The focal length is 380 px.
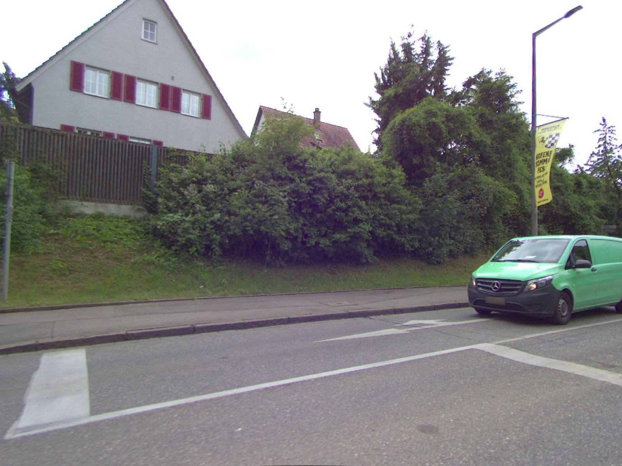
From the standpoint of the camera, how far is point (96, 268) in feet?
31.0

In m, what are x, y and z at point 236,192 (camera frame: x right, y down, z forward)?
(-2.38, -1.25, 12.25)

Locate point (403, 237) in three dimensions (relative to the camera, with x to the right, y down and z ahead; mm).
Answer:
(3530, 179, 14596)

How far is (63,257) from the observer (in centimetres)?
944

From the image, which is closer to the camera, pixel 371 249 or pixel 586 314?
pixel 586 314

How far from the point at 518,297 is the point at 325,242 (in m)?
5.51

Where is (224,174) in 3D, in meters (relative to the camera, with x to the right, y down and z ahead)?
(-2.80, -1.84, 12.39)

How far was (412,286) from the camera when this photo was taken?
1248cm

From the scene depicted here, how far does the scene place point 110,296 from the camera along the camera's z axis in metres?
8.31

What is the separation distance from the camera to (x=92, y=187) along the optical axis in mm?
11722

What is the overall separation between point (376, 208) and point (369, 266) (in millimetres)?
2034

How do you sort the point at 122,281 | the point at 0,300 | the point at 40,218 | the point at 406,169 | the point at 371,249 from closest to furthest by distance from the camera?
the point at 0,300 → the point at 122,281 → the point at 40,218 → the point at 371,249 → the point at 406,169

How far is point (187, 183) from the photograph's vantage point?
38.4 ft

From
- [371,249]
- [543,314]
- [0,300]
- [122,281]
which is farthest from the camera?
[371,249]

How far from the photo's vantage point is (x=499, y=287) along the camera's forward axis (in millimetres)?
8743

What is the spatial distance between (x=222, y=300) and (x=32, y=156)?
24.0 feet

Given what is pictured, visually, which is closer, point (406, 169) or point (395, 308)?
point (395, 308)

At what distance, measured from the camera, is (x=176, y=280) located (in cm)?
964

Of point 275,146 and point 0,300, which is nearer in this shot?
point 0,300

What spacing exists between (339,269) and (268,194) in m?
3.48

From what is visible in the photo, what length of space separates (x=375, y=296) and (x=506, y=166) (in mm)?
15909

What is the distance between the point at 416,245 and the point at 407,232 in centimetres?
143

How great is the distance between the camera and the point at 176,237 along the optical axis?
1061 cm
